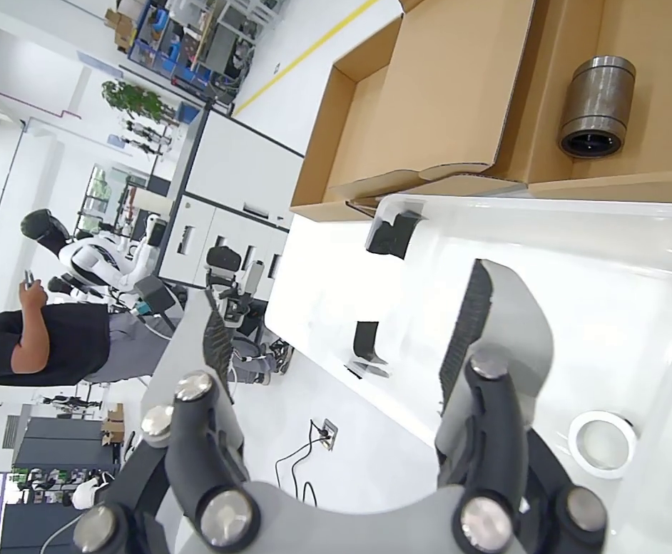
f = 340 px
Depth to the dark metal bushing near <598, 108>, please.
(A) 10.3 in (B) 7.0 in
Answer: A
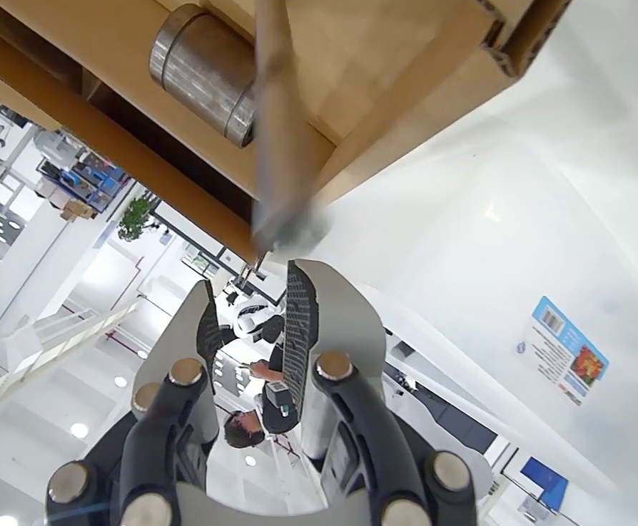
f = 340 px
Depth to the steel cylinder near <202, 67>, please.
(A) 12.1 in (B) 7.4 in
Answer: B
